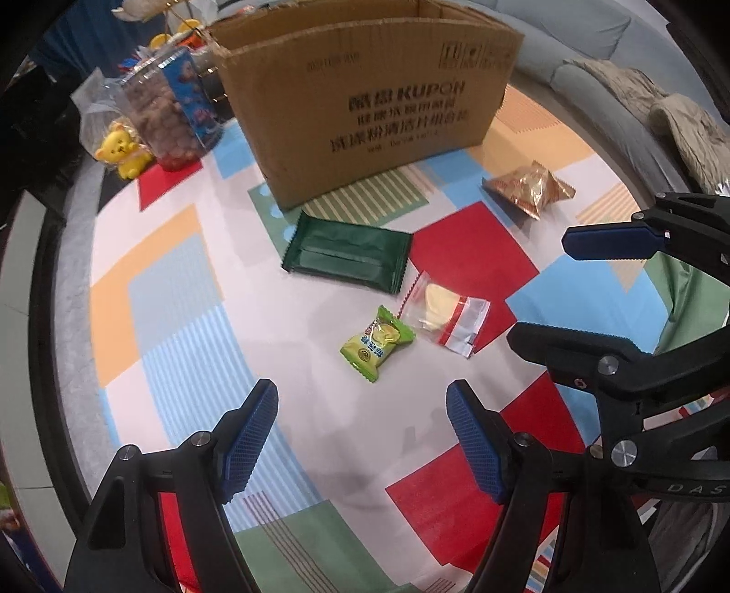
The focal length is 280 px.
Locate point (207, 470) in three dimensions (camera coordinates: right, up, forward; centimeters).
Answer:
(-4.5, -4.7, 6.3)

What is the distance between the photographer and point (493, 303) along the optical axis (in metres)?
0.201

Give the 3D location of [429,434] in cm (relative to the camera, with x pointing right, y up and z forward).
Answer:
(4.6, -8.5, 17.5)

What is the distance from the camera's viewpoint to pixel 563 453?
0.063 m

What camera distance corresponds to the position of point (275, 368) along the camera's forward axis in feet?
0.627

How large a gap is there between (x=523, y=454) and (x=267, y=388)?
0.319 feet

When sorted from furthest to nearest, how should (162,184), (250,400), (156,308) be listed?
(162,184) > (156,308) > (250,400)

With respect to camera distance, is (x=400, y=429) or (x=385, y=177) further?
(x=385, y=177)

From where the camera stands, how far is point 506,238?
219 millimetres

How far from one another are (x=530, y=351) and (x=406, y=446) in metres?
0.116

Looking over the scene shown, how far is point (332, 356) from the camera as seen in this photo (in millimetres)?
193

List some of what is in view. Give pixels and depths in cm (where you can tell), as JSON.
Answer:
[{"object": "table", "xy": [183, 319], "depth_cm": 20.3}, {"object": "cardboard box", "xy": [365, 105], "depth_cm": 15.6}, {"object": "clear wafer sachet", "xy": [445, 317]}]

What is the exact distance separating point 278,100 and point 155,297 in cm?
20.1

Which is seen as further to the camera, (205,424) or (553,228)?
(553,228)

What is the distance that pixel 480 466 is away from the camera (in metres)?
0.076

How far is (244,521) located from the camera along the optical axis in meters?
0.155

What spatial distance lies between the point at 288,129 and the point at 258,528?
0.283m

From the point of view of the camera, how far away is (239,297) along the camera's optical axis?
0.208 meters
